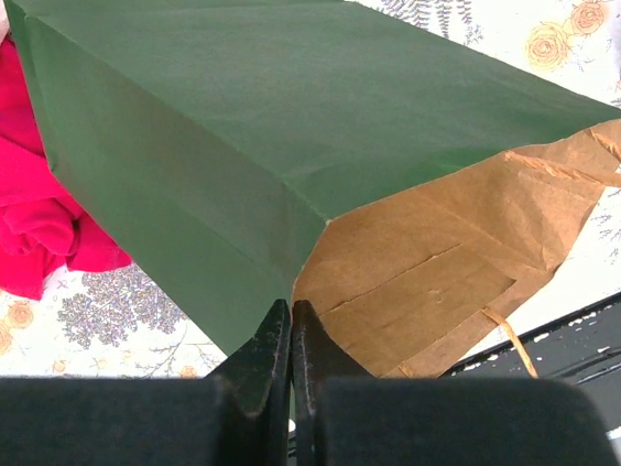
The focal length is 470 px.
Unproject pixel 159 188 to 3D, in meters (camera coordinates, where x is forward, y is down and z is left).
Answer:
(0.181, -0.017, 0.058)

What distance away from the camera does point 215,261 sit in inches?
6.67

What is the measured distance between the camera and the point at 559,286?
449mm

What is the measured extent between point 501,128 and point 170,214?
12.7 centimetres

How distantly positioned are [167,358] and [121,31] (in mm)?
362

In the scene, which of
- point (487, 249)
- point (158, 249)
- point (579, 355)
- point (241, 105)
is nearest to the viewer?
point (241, 105)

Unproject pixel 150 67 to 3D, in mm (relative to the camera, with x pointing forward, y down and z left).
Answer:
(175, -61, 59)

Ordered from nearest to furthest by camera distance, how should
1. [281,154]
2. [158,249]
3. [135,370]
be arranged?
[281,154] → [158,249] → [135,370]

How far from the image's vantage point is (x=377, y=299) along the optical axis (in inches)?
8.88

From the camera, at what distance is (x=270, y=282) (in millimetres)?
149

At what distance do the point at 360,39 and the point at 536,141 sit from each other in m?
0.105

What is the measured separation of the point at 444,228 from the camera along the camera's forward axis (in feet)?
0.827

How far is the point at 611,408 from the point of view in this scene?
0.460 meters

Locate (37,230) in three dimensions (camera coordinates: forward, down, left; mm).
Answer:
(376, -2, 220)

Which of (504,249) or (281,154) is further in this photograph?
(504,249)

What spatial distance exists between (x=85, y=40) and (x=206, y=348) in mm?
352

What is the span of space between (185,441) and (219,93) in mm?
150

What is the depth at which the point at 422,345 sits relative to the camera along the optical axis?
0.721 feet

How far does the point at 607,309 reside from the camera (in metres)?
0.449

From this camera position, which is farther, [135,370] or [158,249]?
[135,370]

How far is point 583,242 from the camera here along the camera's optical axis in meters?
0.442

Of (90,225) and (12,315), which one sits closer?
(90,225)

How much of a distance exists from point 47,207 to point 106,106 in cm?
23.4
